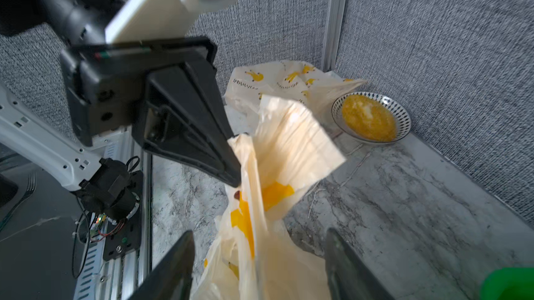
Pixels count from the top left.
In the plane perpendicular to the gripper's axis, the tool must move to align with the green basket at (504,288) by 0.32 metres right and 0.21 metres down.
Only counting the approach direction, the green basket is forward of the fingertip plane by 0.09 metres.
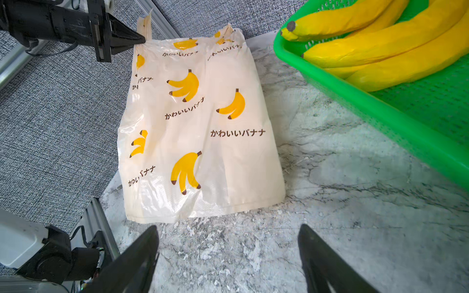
In the plane perpendicular to the gripper's axis, the tool must move to align with the green basket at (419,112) by 0.24 metres right and 0.03 metres up.
Only counting the approach direction, the green basket is forward of the fingertip plane by 0.14 metres.
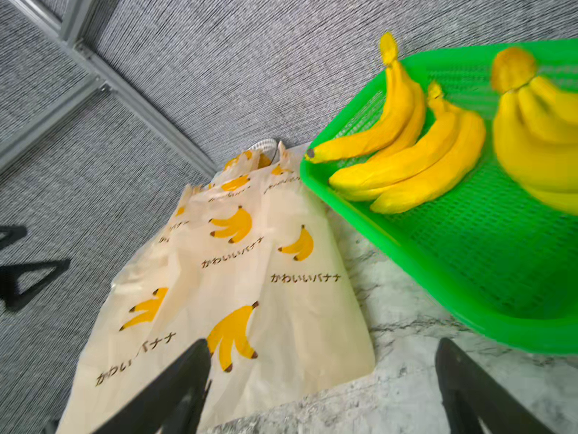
Only counting the approach direction, the banana at (227,333) is forward of the fingertip plane by 0.12 metres.
